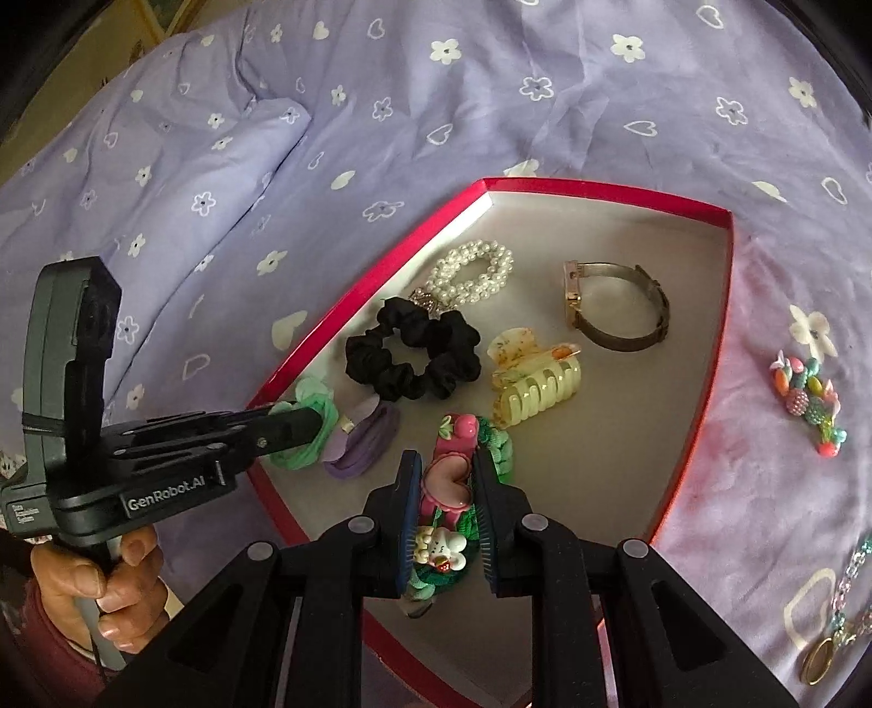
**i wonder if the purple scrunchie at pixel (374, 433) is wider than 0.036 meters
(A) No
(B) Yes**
(A)

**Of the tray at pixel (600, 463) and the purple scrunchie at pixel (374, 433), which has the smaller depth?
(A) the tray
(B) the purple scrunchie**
(A)

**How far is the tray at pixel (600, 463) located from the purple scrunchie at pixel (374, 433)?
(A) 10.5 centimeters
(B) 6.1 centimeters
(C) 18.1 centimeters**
(A)

